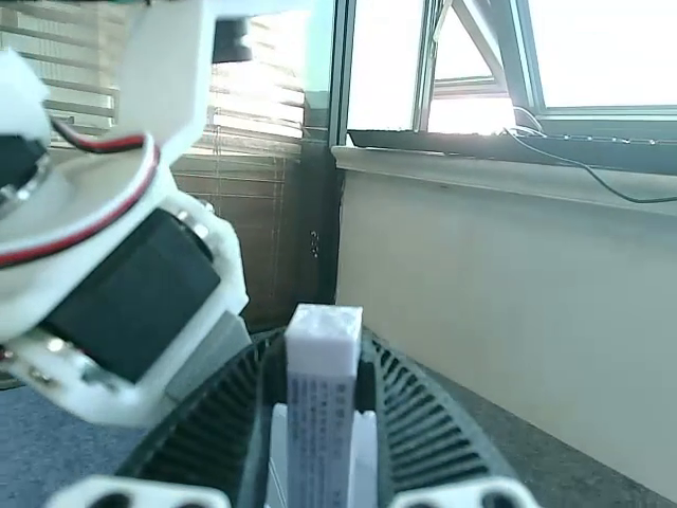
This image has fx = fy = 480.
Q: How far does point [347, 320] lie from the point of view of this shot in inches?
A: 4.6 inches or so.
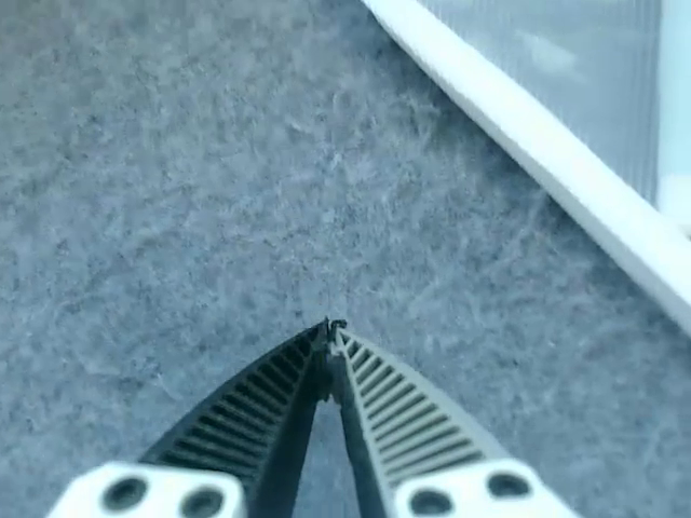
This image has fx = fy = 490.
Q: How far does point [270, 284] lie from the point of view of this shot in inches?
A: 6.0 inches or so.
